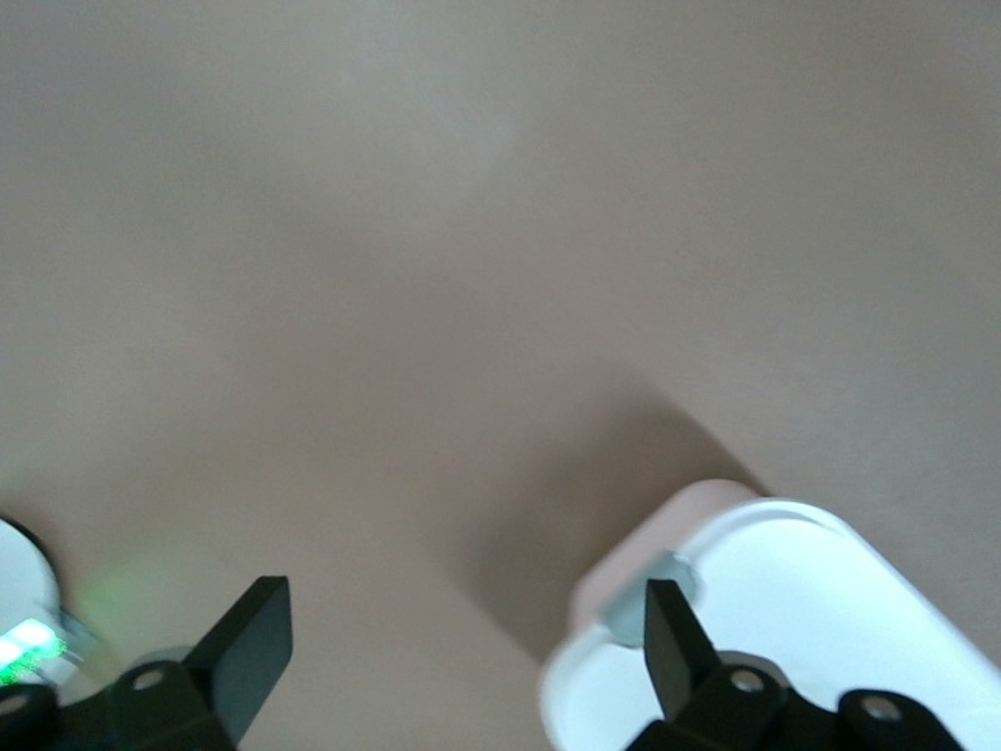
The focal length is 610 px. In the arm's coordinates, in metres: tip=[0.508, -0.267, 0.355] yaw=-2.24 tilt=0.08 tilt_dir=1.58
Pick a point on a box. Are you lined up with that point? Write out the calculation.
Box: at (814, 628)
Spot straight below the gripper: (520, 396)
Offset right in the image ≈ 0.187 m
Offset up in the image ≈ -0.121 m
Image right, in the arm's axes = (cos(yaw), sin(yaw)) = (cos(-2.24), sin(-2.24)) = (-0.620, -0.784)
Image up, in the arm's axes = (-sin(yaw), cos(yaw)) = (0.784, -0.620)
Move = offset right × image right + offset up × image up = 0.187 × (-0.620, -0.784) + (-0.121) × (0.784, -0.620) = (-0.211, -0.072) m
Target = tip + move = (0.508, -0.267) + (-0.211, -0.072) = (0.297, -0.339) m
Distance to move = √((-0.211)² + (-0.072)²) = 0.223 m
Lined up (within 0.02 m)? 0.223 ≥ 0.02, so no
